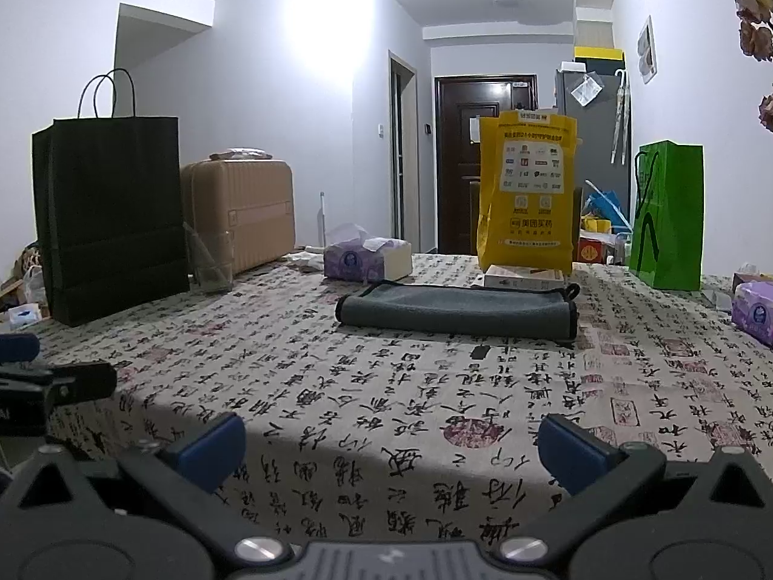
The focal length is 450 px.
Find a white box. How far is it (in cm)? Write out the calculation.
Position in the image: (501, 276)
Opposite edges: (484, 276), (564, 281)
Span in the image = √((564 - 484)² + (281 - 276)²) = 80 px
True span ≈ 13.2 cm
Depth = focal length × true span / span in the image = 450 × 13.2 / 80 = 74.2 cm
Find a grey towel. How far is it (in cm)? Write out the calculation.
Position in the image: (400, 307)
Opposite edges: (336, 310), (576, 313)
Span in the image = √((576 - 336)² + (313 - 310)²) = 240 px
True span ≈ 29.1 cm
Depth = focal length × true span / span in the image = 450 × 29.1 / 240 = 54.6 cm
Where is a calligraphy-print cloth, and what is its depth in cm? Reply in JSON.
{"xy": [377, 433], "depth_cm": 32.4}
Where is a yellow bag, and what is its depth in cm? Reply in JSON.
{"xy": [525, 148], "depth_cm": 74.5}
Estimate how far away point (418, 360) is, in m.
0.456
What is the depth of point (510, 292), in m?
0.656
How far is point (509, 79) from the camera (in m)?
4.519
